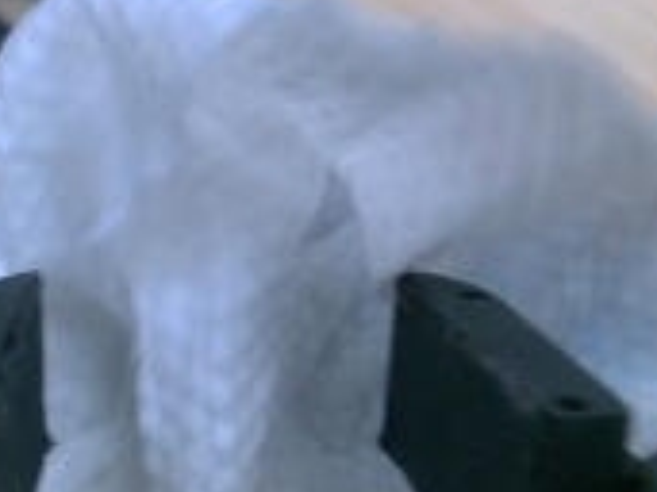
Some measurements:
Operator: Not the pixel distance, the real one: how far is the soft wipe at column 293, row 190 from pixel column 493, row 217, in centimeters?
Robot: 2.6
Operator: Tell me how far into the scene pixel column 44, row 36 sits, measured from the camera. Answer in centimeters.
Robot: 10.4
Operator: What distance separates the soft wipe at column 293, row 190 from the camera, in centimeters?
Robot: 9.4
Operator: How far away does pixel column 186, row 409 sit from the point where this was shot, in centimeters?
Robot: 8.5
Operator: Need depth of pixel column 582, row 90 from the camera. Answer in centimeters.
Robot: 10.4
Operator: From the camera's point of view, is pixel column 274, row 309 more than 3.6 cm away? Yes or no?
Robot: yes
